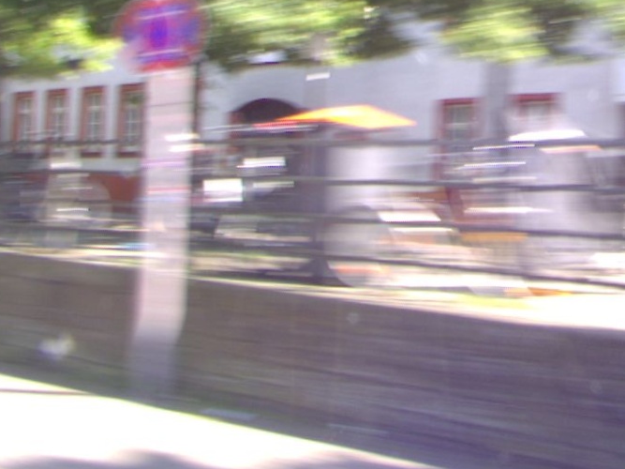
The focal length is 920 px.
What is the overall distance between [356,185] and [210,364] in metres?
1.68

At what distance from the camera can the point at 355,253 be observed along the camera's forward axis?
22.5 feet

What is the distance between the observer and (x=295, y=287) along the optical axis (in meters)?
6.78

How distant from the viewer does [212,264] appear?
8.32 m

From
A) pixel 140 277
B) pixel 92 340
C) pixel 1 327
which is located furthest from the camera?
pixel 1 327

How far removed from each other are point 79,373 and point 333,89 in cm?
1822

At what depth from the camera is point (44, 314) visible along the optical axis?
9014 mm

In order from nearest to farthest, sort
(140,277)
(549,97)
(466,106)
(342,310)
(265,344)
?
(342,310) → (265,344) → (140,277) → (549,97) → (466,106)

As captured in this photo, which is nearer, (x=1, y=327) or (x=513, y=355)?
(x=513, y=355)

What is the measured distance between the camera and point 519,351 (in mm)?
5120

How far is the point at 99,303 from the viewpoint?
27.4 feet

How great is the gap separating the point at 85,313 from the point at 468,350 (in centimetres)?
414

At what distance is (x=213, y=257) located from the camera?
909 cm

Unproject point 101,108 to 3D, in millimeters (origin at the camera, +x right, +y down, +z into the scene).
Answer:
(-6899, -4131, 33521)

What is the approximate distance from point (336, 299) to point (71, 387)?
2.54m

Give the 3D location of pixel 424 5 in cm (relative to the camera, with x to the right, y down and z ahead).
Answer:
(155, -309, 1281)

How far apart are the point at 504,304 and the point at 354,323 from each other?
99 cm

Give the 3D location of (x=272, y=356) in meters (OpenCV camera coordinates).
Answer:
(-0.26, 0.83, 6.75)

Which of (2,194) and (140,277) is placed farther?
(2,194)

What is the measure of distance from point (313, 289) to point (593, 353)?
2.39 metres

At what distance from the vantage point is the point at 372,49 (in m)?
14.1

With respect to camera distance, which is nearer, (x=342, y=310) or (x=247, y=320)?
(x=342, y=310)

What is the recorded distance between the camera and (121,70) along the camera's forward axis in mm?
32469
